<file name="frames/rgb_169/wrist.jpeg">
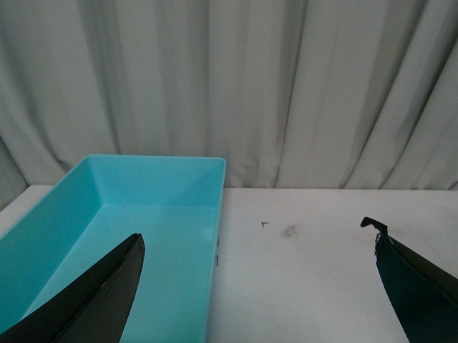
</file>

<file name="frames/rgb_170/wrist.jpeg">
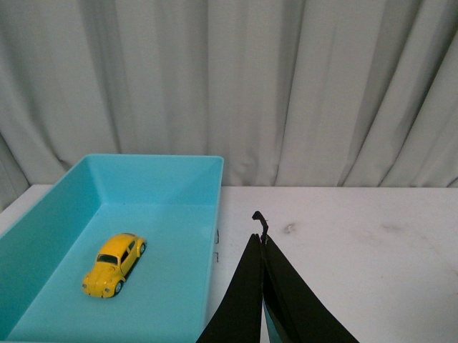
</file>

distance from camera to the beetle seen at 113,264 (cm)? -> 36.6 cm
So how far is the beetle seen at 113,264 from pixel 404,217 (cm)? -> 49.5 cm
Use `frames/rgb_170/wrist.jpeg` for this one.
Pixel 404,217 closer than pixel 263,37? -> no
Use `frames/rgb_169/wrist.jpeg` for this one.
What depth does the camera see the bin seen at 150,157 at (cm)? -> 48.0 cm
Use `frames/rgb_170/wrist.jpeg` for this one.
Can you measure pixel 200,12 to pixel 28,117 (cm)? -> 34.1 cm
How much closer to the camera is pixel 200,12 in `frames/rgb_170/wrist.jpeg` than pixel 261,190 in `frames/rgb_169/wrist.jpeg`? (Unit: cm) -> 17.7 cm
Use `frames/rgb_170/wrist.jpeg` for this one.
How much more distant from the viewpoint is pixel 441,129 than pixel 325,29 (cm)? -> 9.9 cm
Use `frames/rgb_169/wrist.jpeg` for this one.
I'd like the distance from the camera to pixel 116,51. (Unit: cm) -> 43.5 cm
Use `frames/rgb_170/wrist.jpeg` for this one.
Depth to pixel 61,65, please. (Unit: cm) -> 43.5 cm
